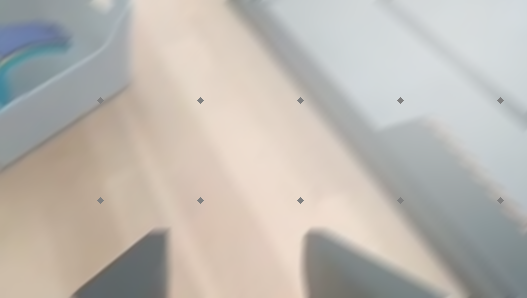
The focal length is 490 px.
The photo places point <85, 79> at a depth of 367 mm.
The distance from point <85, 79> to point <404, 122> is 1445 mm.
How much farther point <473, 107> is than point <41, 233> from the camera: 1478 mm.
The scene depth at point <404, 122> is 1684 mm.
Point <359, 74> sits 1833 mm from the camera.
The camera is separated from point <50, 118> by 358 mm.
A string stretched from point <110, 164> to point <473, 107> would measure 1664 mm.
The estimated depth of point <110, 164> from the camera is 367 mm.
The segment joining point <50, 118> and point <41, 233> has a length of 92 mm.
